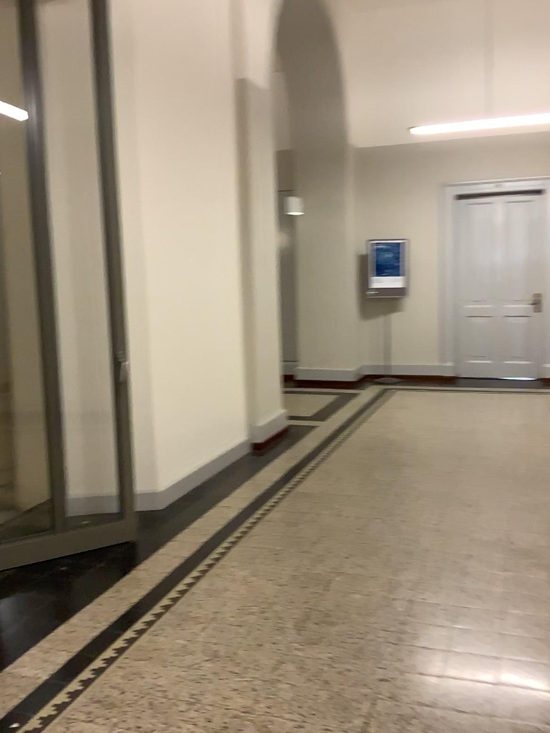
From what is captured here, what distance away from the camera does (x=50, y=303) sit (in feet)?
13.6

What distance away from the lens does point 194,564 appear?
3.91 meters

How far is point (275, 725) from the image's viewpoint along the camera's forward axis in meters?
2.52

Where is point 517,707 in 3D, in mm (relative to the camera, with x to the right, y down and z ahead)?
(826, 1160, 2581)

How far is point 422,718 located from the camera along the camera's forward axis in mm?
2530

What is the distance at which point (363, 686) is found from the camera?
272cm

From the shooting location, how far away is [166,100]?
15.7 ft

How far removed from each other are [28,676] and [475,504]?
110 inches

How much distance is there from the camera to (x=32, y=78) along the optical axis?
3.76m

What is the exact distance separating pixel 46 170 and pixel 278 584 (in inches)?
110

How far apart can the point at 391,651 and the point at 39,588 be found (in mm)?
1736

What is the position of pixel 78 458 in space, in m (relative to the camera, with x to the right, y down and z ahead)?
(-1.23, 0.57, 4.72)

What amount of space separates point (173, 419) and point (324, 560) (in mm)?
1563

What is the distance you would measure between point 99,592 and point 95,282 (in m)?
1.87

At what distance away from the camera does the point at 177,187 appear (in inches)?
194

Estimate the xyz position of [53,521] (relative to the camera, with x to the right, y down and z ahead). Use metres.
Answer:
(-1.26, 0.88, 4.31)

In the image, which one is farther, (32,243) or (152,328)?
(152,328)

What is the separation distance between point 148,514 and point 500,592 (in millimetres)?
2165

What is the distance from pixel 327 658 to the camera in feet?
9.58
